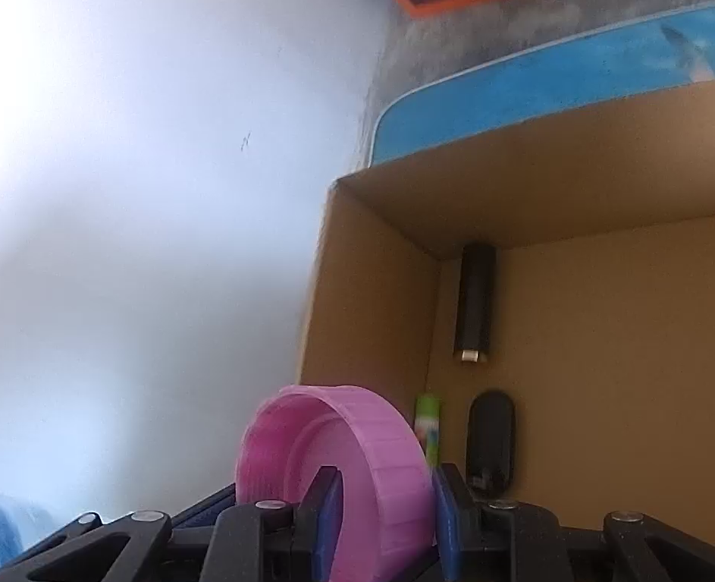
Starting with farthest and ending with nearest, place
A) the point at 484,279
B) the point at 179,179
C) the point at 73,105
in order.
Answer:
the point at 179,179, the point at 73,105, the point at 484,279

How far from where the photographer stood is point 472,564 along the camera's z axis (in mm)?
85

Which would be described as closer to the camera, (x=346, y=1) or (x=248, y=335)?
(x=248, y=335)

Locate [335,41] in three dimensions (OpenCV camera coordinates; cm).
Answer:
(-5.3, -54.9, 116.1)

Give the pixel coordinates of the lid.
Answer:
(347, 495)

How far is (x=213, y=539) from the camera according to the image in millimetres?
79

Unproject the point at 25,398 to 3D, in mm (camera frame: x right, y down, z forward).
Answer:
(-441, 131, 647)

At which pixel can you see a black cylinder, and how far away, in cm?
(474, 302), 34.0 cm

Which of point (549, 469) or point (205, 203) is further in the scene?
point (205, 203)

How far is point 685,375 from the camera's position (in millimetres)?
258

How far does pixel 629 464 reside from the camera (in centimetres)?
25.9

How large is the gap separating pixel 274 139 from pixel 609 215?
826 millimetres

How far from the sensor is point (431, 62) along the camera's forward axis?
1194mm

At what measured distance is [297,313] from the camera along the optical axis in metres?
1.055

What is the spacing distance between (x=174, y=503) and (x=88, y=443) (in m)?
0.180

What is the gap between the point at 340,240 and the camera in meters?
0.316

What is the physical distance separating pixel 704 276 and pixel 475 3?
113.4 centimetres

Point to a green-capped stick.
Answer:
(431, 427)

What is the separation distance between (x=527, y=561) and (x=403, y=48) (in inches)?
53.14

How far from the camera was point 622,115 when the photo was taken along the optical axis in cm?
22.1
